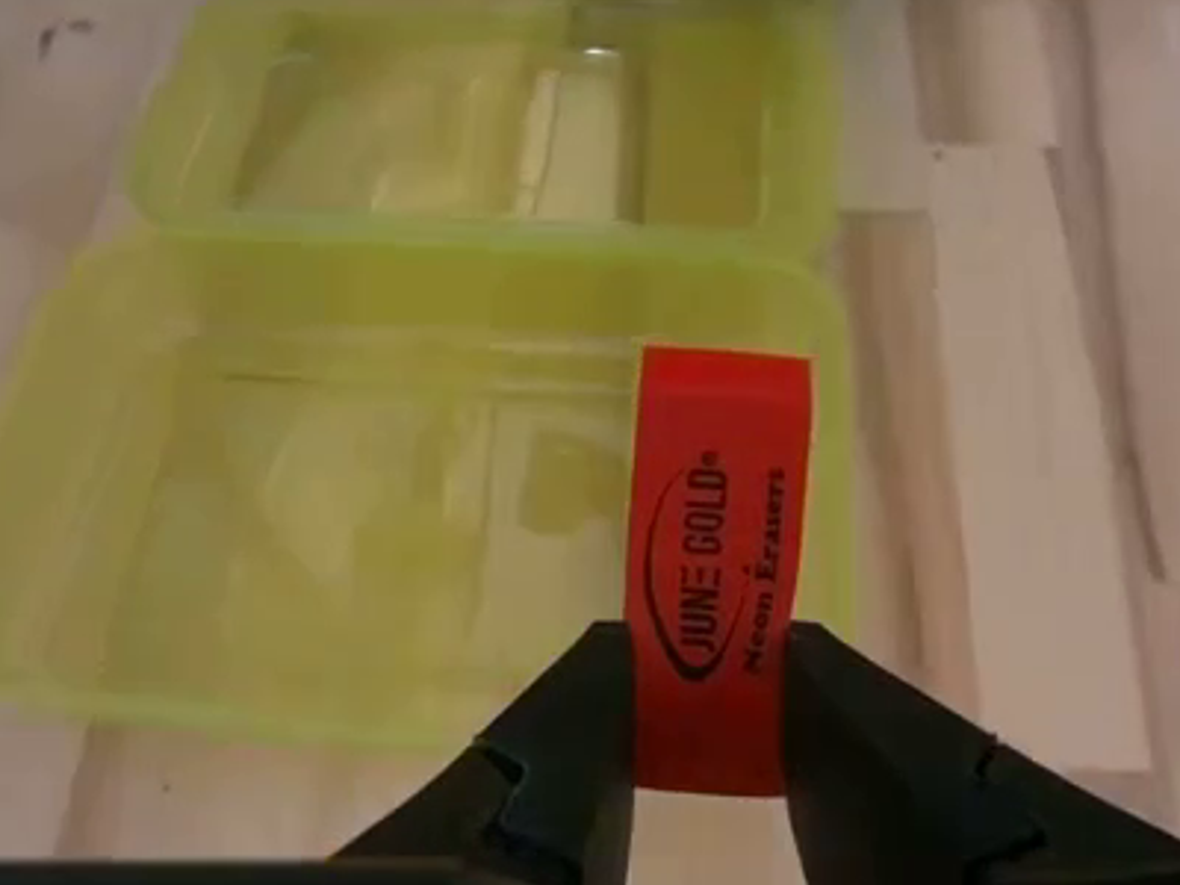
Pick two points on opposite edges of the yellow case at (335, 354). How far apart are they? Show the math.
Real size ≈ 22.3 cm
Edge pixels: (19, 354), (848, 354)
Size in the image = 848 - 19 = 829 px
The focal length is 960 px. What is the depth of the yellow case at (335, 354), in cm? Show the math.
Distance = focal length · real size / size in the image = 960 · 22.3 / 829 = 25.8 cm
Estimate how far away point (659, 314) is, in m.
0.277
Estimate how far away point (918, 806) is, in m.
0.068
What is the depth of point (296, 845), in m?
0.233
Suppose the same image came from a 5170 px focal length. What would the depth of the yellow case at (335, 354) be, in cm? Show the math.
Distance = focal length · real size / size in the image = 5170 · 22.3 / 829 = 139.1 cm
